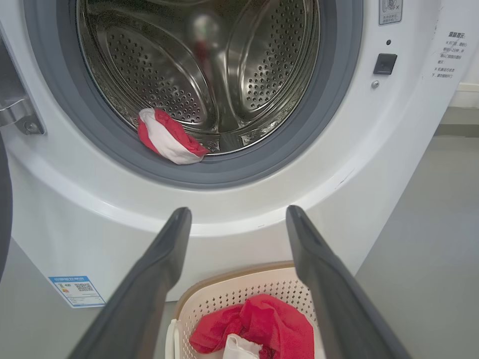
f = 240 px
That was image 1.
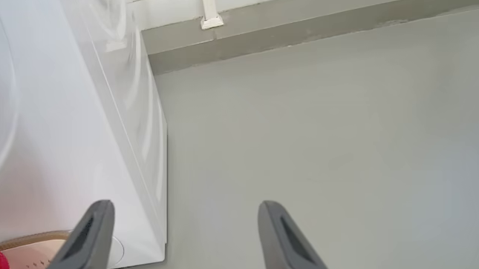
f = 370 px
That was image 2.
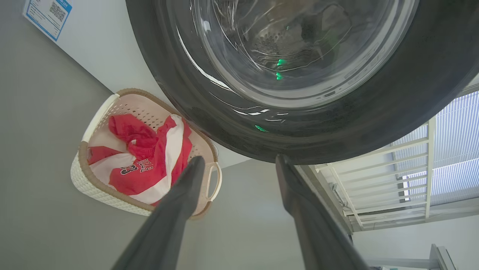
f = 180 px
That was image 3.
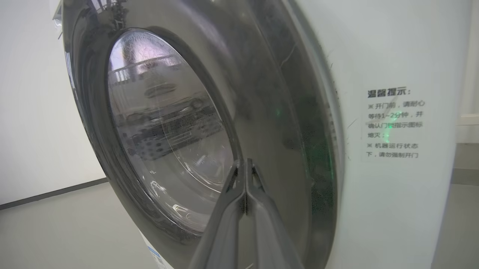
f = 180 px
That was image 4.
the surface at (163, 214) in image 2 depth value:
639 mm
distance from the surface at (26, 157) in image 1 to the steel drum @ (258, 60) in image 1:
474 mm
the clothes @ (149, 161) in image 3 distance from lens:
397 mm
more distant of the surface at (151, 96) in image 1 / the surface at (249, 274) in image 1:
The surface at (151, 96) in image 1
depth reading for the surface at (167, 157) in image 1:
353 mm
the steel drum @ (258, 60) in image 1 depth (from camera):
559 mm
